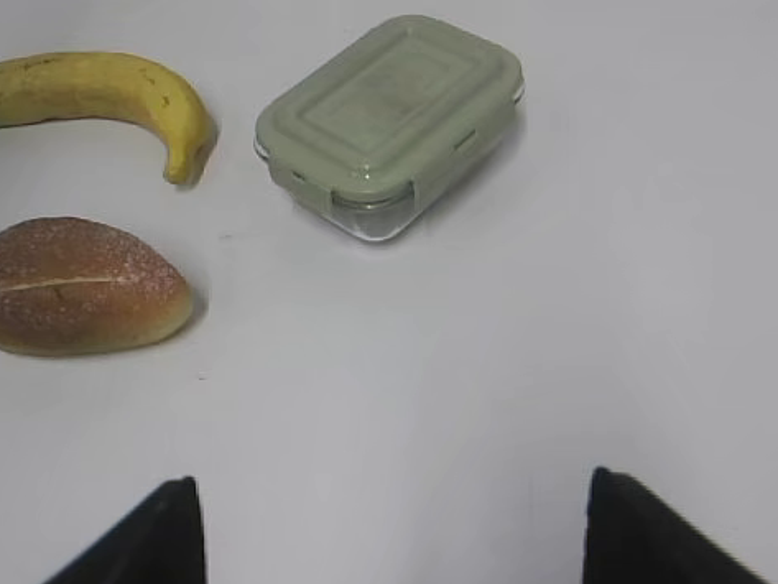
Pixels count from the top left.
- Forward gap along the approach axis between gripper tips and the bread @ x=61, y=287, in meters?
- 0.264 meters.
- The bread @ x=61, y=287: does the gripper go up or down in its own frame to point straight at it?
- Down.
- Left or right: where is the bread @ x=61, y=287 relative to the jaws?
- Left.
